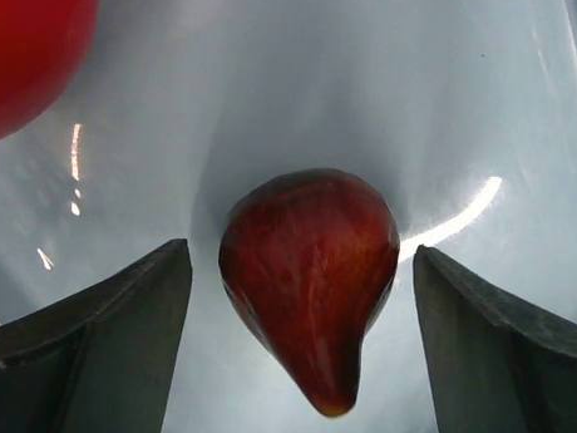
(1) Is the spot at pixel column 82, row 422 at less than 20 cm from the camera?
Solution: Yes
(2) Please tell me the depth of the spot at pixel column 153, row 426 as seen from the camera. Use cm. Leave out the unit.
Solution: 11.9
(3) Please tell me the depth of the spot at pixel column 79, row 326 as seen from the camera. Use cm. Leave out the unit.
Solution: 8.4
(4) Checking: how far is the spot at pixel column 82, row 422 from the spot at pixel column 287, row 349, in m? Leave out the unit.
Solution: 0.049
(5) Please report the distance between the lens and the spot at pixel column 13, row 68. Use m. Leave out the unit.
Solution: 0.094
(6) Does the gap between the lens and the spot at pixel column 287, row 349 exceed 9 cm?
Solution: Yes
